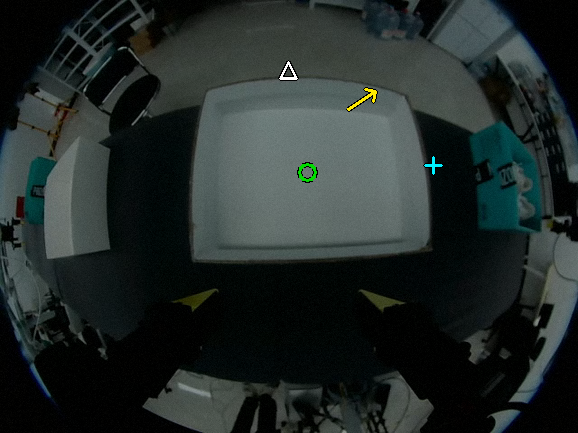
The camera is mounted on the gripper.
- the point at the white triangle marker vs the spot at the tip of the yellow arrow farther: The point at the white triangle marker
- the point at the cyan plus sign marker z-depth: 13.8 inches
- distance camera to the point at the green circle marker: 13.7 inches
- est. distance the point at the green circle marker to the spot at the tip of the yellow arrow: 8.3 inches
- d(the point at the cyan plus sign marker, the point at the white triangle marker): 26.5 inches
